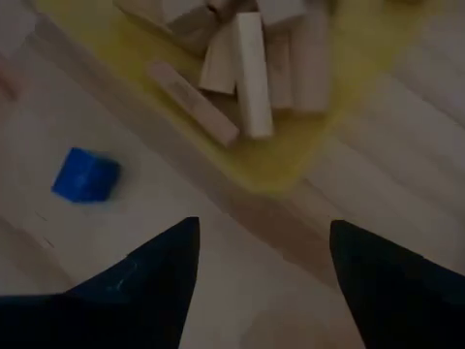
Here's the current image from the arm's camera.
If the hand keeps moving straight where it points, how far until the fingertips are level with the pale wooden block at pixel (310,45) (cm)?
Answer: Approximately 11.9 cm.
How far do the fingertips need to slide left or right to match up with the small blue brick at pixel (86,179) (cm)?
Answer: My estimate is 10.6 cm left.
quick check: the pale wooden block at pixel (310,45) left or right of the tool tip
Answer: Right!
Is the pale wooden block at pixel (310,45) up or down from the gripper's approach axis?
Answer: Shift up.
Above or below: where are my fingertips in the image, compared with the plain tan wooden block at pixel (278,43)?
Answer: The fingertips appear below the plain tan wooden block at pixel (278,43) in the image.
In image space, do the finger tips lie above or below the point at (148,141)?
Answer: The finger tips appear below the point at (148,141) in the image.
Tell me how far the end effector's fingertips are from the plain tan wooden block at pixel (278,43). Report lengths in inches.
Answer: Around 5.1 in, I'd say.
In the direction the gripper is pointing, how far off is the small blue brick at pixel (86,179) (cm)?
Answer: Estimated 8.6 cm.
